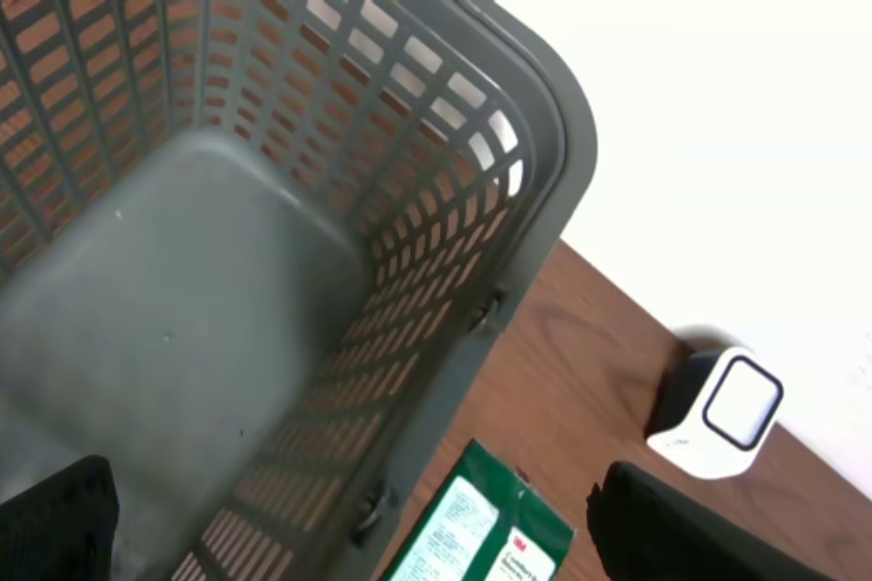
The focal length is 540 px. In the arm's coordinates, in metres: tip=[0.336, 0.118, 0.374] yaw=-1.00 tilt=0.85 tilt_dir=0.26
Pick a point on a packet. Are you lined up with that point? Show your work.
Packet: pixel (484, 548)
Where the gripper would land if lowered straight down: (203, 489)
Gap right in the image ~ 0.247 m
Gap up in the image ~ -0.048 m
Image right, in the arm's axes = (cos(yaw), sin(yaw)) = (cos(-1.00), sin(-1.00)) = (0.540, -0.841)
Image up, in the arm's axes = (-sin(yaw), cos(yaw)) = (0.841, 0.540)
Move = gap right * image right + gap up * image up = 0.247 * (0.540, -0.841) + (-0.048) * (0.841, 0.540) = (0.093, -0.234) m
Goal = tip + move = (0.336, 0.118) + (0.093, -0.234) = (0.429, -0.116) m
Distance to move = sqrt(0.093**2 + (-0.234)**2) = 0.252 m
Lined up (within 0.02 m)? 0.252 >= 0.02, so no
